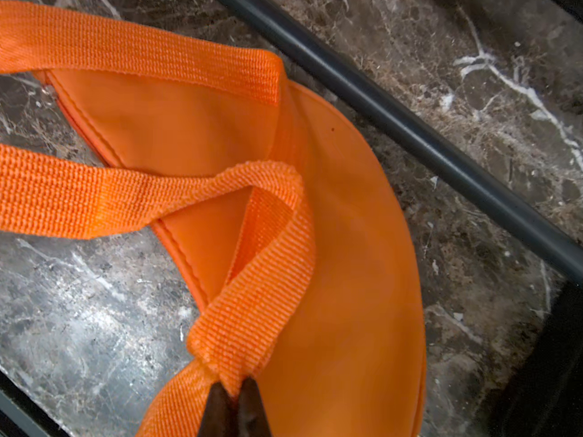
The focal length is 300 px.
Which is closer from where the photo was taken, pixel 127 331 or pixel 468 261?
pixel 127 331

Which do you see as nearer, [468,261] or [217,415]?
[217,415]

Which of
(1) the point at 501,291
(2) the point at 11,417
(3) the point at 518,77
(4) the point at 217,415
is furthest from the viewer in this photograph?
(3) the point at 518,77

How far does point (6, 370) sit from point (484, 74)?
40.2cm

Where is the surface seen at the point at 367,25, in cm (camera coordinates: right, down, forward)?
(5.6, -13.9, 25.3)

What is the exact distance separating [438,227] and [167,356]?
21.3 centimetres

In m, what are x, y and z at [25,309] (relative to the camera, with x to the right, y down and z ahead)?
(-0.178, 0.057, 0.171)

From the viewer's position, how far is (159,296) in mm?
193

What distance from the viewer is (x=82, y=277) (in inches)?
7.16

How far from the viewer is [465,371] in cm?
24.1

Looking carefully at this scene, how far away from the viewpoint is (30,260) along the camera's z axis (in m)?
0.17

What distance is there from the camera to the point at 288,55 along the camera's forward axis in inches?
8.28

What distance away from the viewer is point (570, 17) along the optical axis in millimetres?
297

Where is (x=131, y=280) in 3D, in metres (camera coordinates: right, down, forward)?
(-0.110, 0.040, 0.190)

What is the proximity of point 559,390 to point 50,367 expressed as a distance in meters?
0.33

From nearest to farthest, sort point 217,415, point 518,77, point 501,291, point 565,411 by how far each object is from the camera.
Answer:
point 217,415
point 565,411
point 501,291
point 518,77

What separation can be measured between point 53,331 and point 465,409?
29.1 cm

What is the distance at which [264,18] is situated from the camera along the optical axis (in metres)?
0.20

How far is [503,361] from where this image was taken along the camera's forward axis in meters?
0.25

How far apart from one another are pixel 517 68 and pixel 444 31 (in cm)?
6.5

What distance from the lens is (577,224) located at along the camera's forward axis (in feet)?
0.91

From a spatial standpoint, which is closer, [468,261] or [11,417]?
[11,417]

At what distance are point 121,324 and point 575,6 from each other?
1.253 feet
